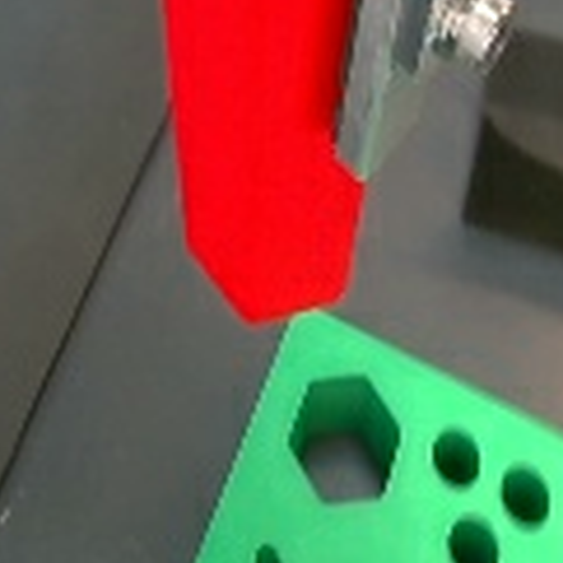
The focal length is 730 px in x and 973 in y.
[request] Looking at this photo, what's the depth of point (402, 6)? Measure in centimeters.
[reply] approximately 10.7 centimeters
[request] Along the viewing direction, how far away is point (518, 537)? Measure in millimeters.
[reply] approximately 344 millimeters
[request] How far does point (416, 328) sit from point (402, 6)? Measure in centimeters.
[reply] approximately 34.6 centimeters
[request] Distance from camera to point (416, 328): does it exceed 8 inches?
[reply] yes
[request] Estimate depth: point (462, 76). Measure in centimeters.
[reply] approximately 52.6 centimeters
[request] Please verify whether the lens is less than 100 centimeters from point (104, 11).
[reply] yes
